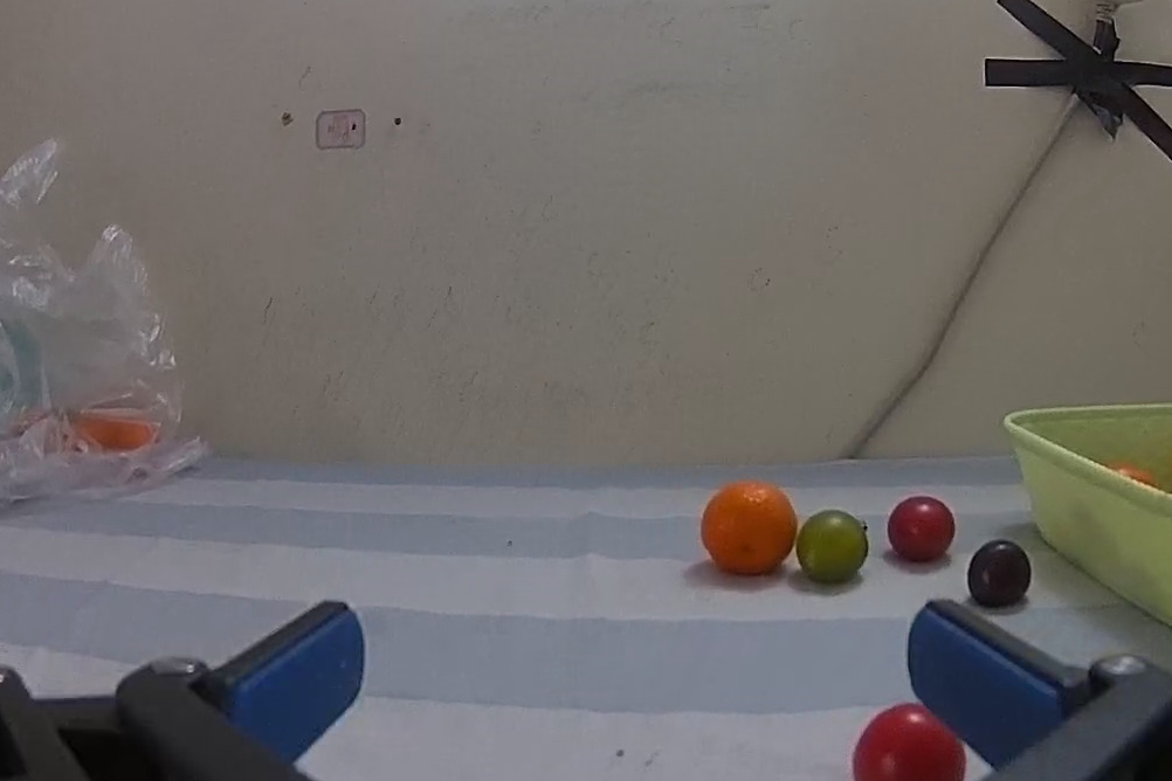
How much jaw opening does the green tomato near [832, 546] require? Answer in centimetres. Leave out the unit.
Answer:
2.9
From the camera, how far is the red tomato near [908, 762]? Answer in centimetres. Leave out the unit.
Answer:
18.3
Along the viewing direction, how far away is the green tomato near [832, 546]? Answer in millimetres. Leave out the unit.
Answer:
326
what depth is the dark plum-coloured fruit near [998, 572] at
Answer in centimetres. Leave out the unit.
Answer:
30.0
